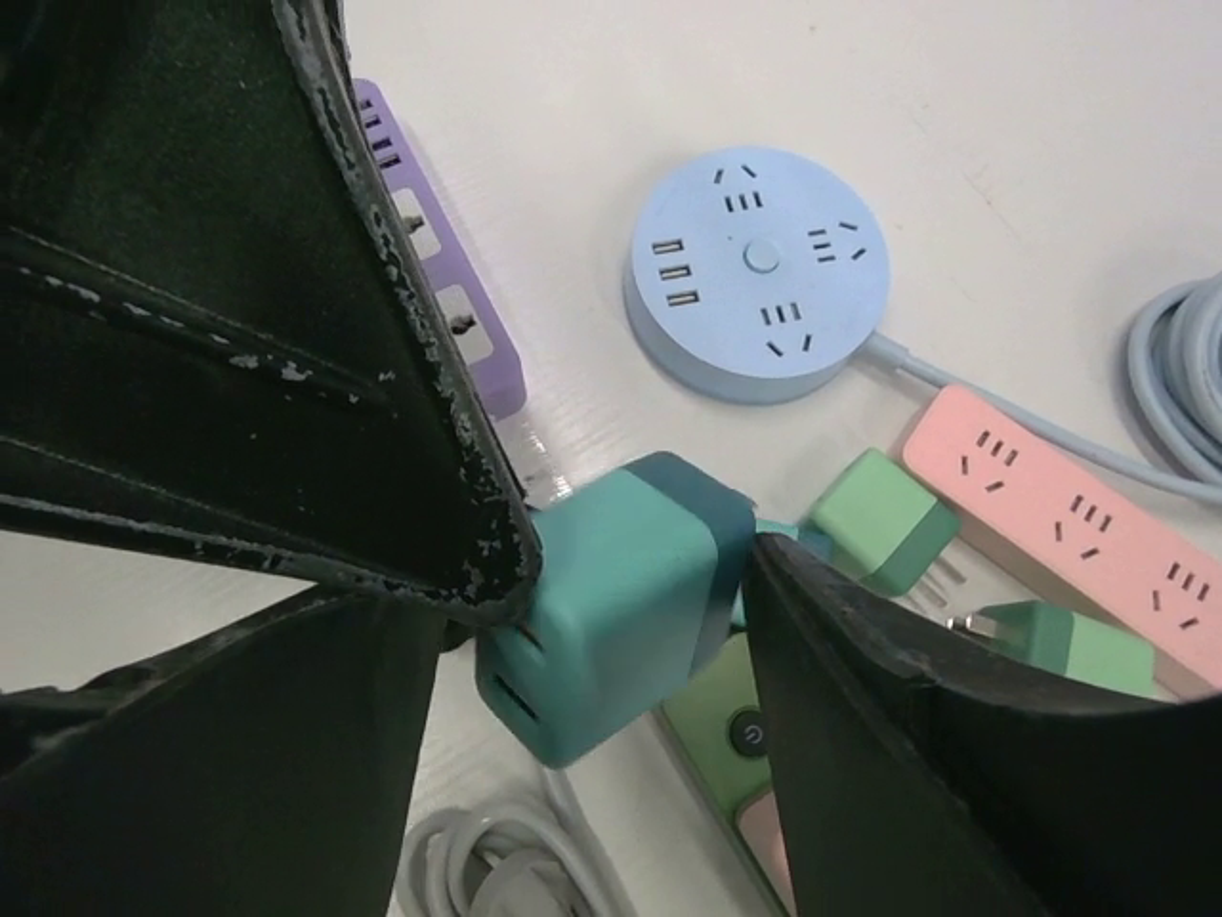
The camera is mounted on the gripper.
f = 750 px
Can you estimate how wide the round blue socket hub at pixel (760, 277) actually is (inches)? Just about 4.2in.
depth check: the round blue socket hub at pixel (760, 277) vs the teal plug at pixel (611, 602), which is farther The round blue socket hub is more distant.
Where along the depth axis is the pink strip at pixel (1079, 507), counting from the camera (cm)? Roughly 28.2cm from the viewpoint.
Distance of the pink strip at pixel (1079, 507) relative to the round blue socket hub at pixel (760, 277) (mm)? It's about 150mm.
